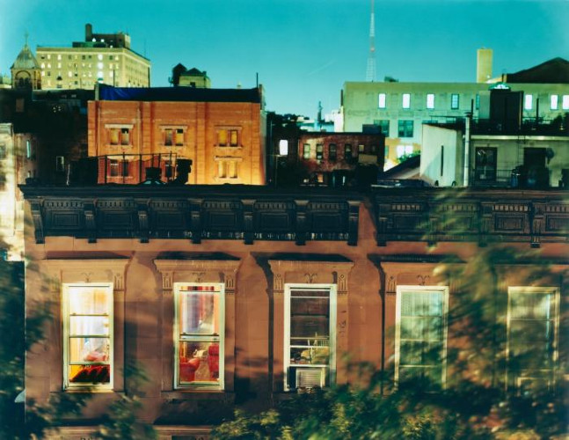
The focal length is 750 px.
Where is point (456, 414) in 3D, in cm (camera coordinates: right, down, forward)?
(287, 325, 1251)

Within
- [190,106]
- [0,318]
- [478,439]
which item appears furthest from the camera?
[190,106]

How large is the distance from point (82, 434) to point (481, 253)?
7.52 metres

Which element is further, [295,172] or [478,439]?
[295,172]

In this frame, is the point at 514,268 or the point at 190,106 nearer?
the point at 514,268

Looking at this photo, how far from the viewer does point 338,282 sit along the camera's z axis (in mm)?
12875

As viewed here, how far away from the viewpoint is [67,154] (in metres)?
70.8

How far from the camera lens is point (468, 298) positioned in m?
12.8

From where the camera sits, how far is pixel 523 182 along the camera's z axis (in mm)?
15039

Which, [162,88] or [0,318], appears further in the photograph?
[162,88]

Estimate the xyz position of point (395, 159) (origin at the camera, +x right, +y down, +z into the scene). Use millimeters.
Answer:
(11261, -6122, 76250)

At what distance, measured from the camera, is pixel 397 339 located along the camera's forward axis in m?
12.9

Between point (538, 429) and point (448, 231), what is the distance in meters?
3.67

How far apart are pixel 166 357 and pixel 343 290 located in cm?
327

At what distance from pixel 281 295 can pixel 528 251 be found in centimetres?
432

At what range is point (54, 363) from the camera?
42.8ft

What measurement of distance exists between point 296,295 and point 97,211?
3.77 meters

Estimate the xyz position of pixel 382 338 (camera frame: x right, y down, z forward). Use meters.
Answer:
(1.70, 2.04, 12.93)

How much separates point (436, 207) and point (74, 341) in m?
6.70

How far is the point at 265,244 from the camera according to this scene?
13039 millimetres

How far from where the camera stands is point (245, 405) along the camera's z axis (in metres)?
13.0

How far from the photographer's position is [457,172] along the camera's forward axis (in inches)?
1390

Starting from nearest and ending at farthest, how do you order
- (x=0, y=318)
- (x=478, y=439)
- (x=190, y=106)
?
(x=478, y=439) < (x=0, y=318) < (x=190, y=106)
